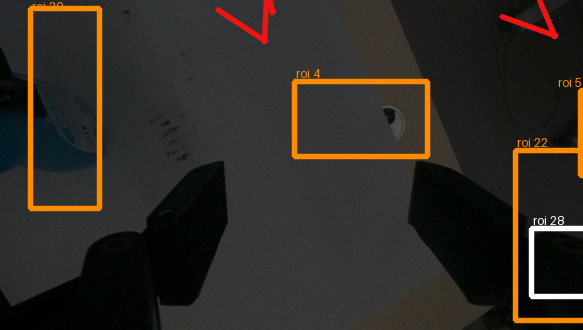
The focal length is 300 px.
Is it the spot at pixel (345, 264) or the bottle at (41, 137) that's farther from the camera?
spot at pixel (345, 264)

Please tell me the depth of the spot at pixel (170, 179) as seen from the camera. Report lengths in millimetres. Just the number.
362

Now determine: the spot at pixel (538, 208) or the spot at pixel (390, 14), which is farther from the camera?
spot at pixel (538, 208)

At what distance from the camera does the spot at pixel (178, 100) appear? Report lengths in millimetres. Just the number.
361

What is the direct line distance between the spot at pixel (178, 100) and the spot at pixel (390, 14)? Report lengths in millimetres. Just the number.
325

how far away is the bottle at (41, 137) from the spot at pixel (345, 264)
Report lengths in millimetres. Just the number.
360

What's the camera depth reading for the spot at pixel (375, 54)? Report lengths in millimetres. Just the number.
432

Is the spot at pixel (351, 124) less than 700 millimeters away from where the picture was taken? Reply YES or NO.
YES.

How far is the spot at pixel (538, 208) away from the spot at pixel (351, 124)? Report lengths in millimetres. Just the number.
1363

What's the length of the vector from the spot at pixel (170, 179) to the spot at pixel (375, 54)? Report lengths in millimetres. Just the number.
328

